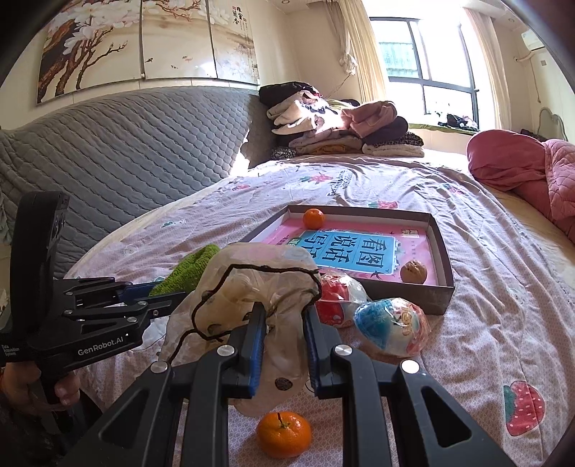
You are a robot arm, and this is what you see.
Q: If sunlight bounced off a mirror at the walnut and landed on the tangerine @ [313, 218], which way in the frame would the reflected light travel, right or left?
A: Left.
Q: In photo terms, if a rope tied to the blue-and-white wrapped snack @ [392, 325] is pulled leftwards, does the blue-and-white wrapped snack @ [392, 325] move toward the centre or away from the centre?
A: Toward the centre.
Q: Laying a cloth over one half of the frame, left or right, which half leaves the walnut covered?
A: Right.
Q: From the camera's view, does putting your hand on the left side of the pink book and pushing move the pink book toward the sheer cream pouch?
A: No.
Q: Swinging the camera right or left: which one points it more away from the grey headboard @ [126, 157]?
A: Right.
Q: The blue-and-white wrapped snack @ [392, 325] would linger in the frame longest under a pan in which direction, left or right?
A: Right.
